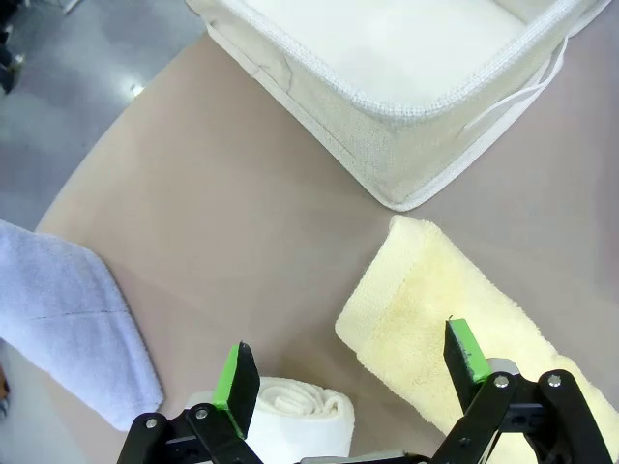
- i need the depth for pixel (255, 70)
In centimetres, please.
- 27.4 centimetres.
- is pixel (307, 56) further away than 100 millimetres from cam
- Yep.
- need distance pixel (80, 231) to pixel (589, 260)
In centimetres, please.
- 46.8 centimetres.
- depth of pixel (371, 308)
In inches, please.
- 6.6 inches.
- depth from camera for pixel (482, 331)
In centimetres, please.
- 15.8 centimetres.
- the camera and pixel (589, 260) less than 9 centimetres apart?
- Nope.
